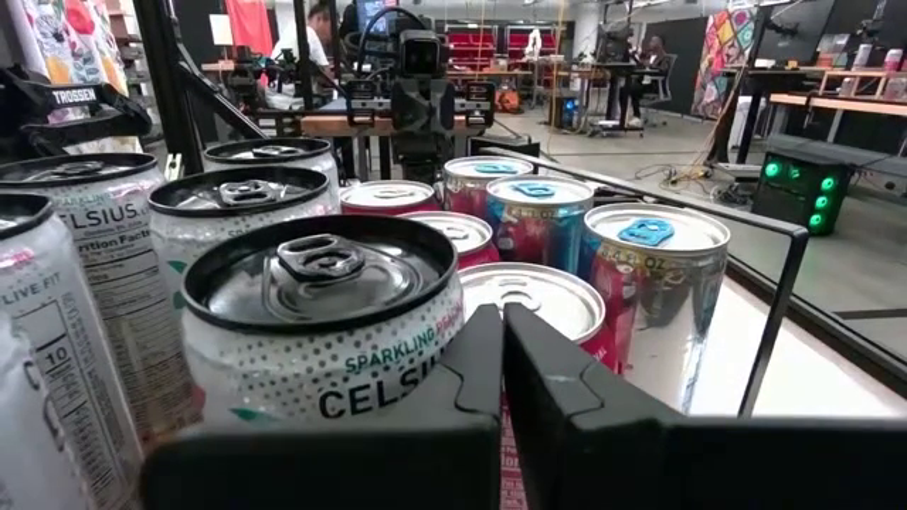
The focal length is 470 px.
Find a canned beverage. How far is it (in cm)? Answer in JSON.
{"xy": [654, 257], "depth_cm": 15.8}
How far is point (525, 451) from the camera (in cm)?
8.9
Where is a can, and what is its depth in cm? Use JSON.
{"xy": [322, 316], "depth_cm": 9.9}
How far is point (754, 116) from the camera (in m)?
3.799
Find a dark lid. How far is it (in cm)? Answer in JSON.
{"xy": [326, 274], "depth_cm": 10.8}
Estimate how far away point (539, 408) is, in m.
0.080
